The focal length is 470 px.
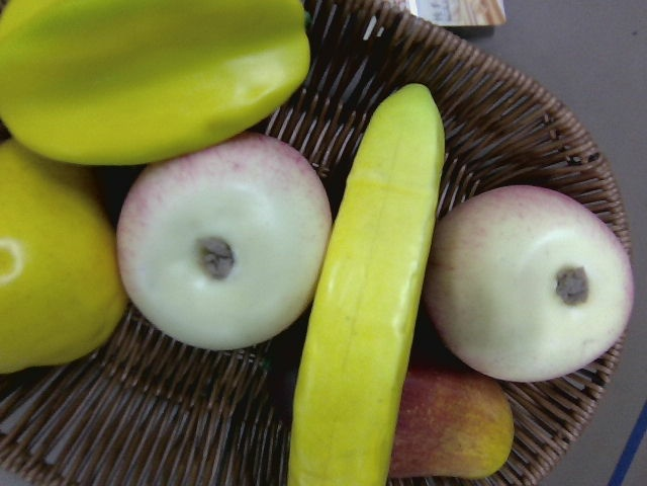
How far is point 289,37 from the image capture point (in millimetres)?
147

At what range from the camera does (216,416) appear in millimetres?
231

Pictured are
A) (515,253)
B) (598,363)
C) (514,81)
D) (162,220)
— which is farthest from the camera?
(598,363)

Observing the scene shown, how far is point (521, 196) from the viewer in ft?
0.597

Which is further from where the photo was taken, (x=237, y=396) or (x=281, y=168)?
(x=237, y=396)

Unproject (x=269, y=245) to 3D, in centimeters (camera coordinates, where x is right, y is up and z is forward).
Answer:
(-1.8, -0.1, 14.8)

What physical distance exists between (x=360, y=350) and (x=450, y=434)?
0.260ft

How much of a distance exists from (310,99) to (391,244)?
0.096m

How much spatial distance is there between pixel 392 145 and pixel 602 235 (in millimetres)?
86

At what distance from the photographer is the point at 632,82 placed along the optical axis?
9.64 inches

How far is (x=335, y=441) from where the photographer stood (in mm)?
145

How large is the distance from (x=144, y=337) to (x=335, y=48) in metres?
0.156

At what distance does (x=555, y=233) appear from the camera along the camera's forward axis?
0.553 feet

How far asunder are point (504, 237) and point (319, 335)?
3.06 inches

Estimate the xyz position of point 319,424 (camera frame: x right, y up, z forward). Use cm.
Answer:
(-0.1, -5.7, 14.5)

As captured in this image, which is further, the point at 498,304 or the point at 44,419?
the point at 44,419

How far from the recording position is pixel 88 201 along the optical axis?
164 millimetres

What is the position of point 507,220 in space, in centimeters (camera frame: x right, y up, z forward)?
(6.8, 0.8, 17.4)

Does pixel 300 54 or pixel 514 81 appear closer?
pixel 300 54

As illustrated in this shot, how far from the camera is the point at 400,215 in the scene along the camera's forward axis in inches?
5.90

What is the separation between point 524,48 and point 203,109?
0.172 metres

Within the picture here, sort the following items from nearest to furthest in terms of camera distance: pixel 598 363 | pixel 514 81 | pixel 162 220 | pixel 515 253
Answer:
pixel 162 220 → pixel 515 253 → pixel 514 81 → pixel 598 363

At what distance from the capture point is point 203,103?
142 millimetres
